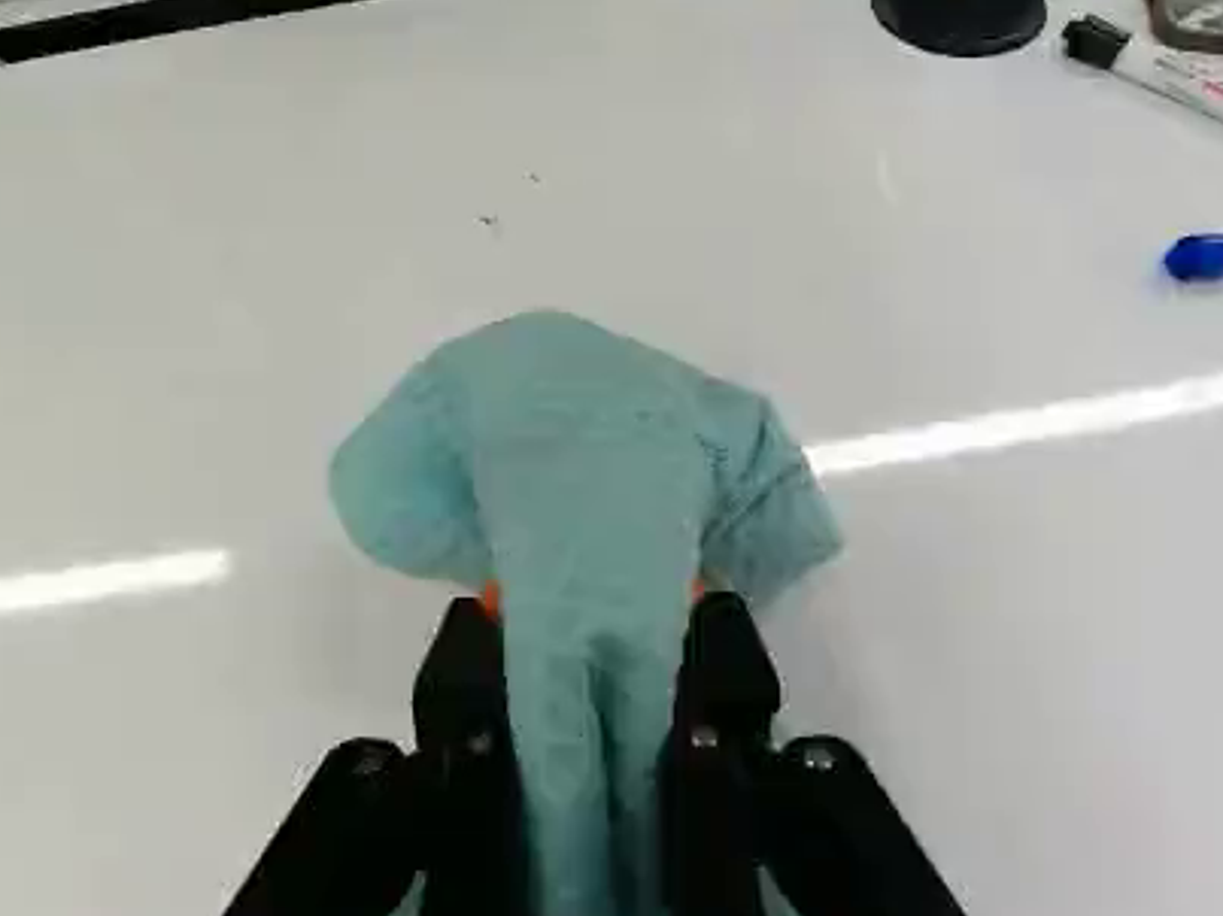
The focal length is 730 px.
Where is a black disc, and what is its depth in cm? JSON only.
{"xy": [960, 4], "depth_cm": 37.9}
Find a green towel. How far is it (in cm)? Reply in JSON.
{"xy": [590, 438], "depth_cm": 15.0}
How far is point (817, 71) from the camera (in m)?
0.364
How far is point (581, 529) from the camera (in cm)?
13.8
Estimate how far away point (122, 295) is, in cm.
31.6
